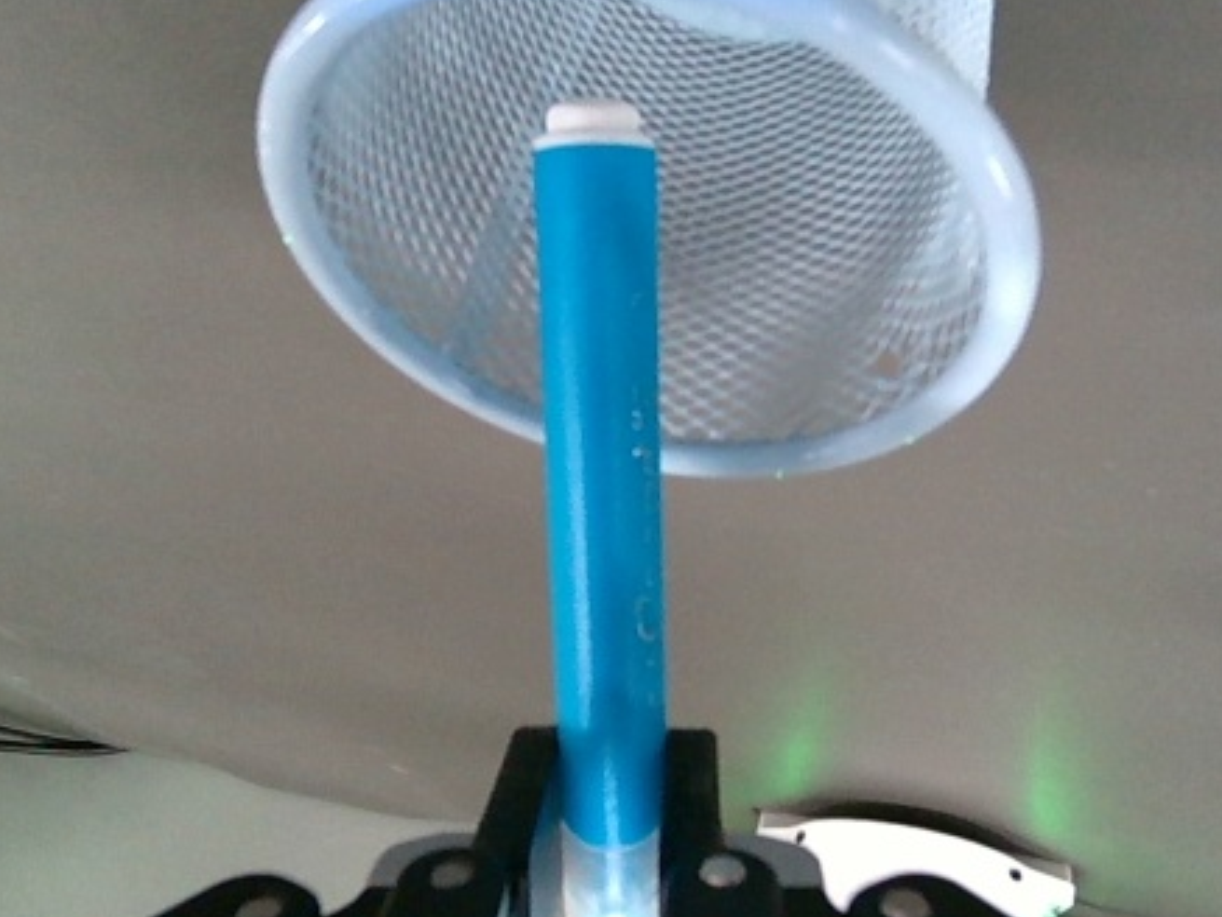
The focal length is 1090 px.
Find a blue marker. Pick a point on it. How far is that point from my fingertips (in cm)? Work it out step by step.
Where the fingertips would meet: pixel (590, 820), depth ≈ 16.4 cm
Blue marker: pixel (594, 155), depth ≈ 12.7 cm
Forward = object depth - fingertip depth = 12.7 - 16.4 = -3.7 cm
Right of the fingertips ≈ 0.3 cm
Down from the fingertips ≈ -9.2 cm
Total distance = √(forward² + right² + down²) = √((-3.7)² + 0.3² + (-9.2)²) = 9.9 cm
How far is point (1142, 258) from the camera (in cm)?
23.8
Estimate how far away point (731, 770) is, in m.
0.622
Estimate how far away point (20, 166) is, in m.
0.303
